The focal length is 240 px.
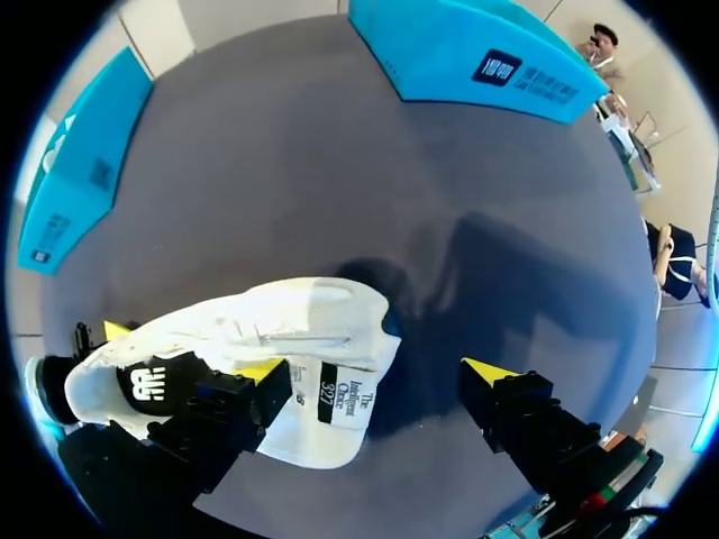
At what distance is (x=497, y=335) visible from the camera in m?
0.201

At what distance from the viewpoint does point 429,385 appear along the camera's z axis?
0.188 m

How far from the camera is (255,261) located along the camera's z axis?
18.0 cm

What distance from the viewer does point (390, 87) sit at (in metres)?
0.218

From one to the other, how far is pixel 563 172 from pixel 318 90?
355 millimetres

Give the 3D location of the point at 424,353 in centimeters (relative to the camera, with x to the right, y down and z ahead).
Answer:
(4.2, 6.5, 19.0)

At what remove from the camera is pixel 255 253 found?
0.181 metres

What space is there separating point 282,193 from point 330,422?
0.186m

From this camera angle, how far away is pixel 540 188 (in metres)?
0.231

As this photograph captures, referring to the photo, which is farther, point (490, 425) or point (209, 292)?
point (209, 292)

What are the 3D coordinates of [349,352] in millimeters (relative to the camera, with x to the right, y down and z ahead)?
(-13, 41, 123)

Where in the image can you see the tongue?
(342, 393)

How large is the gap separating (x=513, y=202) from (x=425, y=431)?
9.96 inches

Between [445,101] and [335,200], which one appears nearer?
[335,200]

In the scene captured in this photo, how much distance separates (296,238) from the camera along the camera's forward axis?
18.6 centimetres

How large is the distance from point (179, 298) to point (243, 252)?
0.084 m

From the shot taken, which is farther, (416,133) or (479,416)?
(416,133)

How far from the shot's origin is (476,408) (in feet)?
0.276
